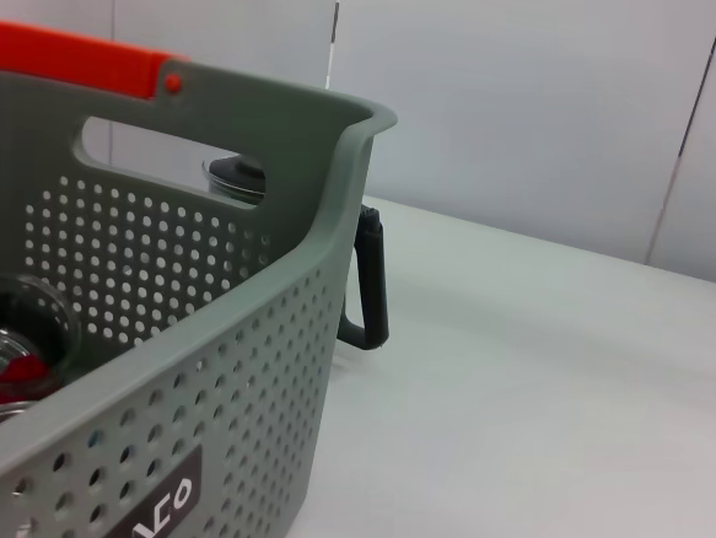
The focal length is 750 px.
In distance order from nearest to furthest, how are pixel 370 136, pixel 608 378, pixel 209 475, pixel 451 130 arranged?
pixel 209 475 → pixel 370 136 → pixel 608 378 → pixel 451 130

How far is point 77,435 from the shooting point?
159mm

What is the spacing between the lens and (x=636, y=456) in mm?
458

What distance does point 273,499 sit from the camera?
0.959 feet

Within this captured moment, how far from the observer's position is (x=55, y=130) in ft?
1.266

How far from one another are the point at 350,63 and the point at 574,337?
0.430m

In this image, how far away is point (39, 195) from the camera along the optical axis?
1.310 feet

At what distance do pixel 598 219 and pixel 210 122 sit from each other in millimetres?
570

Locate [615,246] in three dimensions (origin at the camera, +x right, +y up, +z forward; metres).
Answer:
(0.280, 0.025, 0.826)

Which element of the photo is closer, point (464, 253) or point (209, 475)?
point (209, 475)

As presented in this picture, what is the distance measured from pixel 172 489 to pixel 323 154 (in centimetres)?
17.8

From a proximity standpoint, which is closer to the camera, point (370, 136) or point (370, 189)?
point (370, 136)

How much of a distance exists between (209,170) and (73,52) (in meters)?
0.122

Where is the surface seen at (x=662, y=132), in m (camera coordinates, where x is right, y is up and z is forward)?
(0.309, 0.139, 0.776)

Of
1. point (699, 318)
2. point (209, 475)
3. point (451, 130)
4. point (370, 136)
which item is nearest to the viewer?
point (209, 475)

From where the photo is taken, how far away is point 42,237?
407 millimetres

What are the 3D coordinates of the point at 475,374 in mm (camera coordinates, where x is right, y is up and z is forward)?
(82, -73, 523)

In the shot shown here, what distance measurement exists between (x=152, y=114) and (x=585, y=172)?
1.842 feet

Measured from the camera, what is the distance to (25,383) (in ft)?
1.166

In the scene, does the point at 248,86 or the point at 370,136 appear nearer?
the point at 370,136

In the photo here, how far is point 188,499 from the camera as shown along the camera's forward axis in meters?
0.215

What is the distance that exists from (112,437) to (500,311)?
0.491 m

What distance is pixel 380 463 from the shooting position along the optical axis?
412 millimetres
